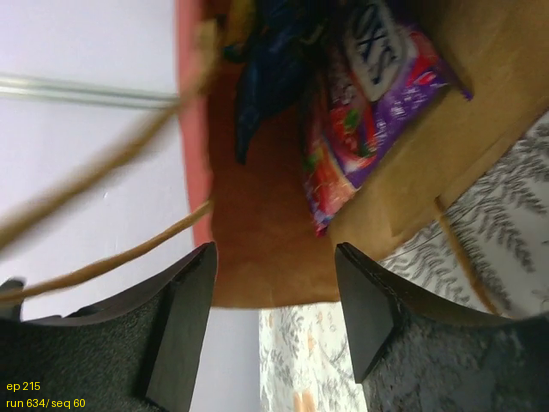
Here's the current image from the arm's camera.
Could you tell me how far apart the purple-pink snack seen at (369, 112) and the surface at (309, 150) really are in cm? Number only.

7.4

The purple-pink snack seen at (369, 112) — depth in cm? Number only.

18.2

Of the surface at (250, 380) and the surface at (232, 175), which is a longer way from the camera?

surface at (250, 380)

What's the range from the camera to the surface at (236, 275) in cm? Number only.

23.3

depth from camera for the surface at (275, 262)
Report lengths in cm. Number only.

24.8

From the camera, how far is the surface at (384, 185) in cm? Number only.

21.0

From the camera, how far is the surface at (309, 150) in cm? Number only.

25.1

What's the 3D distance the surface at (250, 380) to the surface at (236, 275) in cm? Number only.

44.4

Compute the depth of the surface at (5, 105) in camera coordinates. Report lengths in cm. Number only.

60.1

